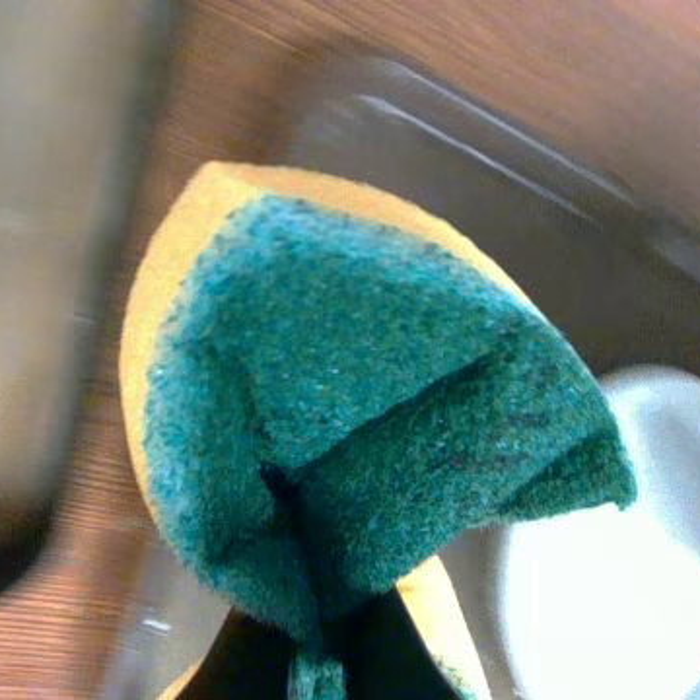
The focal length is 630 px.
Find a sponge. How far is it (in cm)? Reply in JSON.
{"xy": [368, 415], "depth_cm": 7.5}
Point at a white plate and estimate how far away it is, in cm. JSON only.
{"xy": [627, 621], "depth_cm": 30.9}
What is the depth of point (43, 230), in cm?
21.6
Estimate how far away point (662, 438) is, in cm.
32.6
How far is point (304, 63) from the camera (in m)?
0.265
